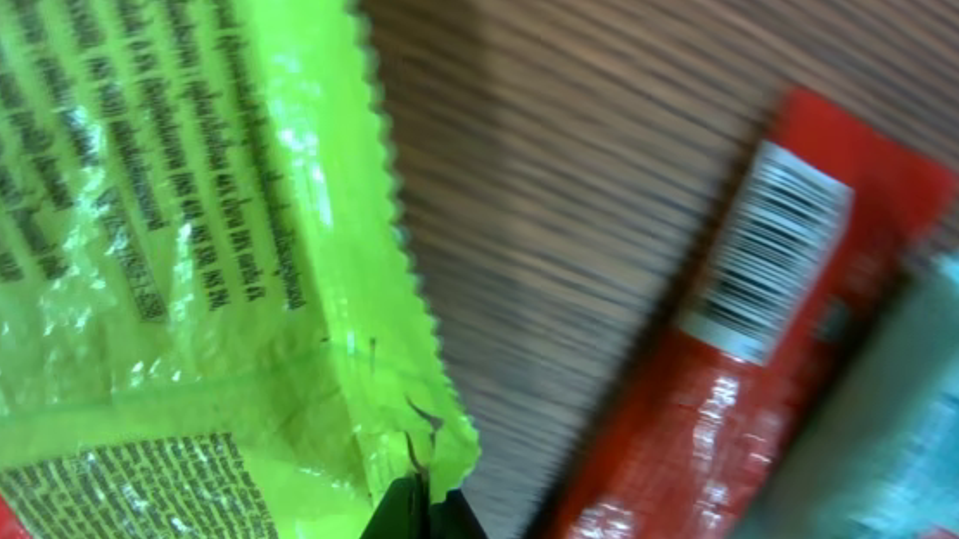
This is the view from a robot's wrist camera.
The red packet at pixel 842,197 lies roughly 0.086 m from the fingertips.
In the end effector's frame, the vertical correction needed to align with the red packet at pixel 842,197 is 0.048 m up.
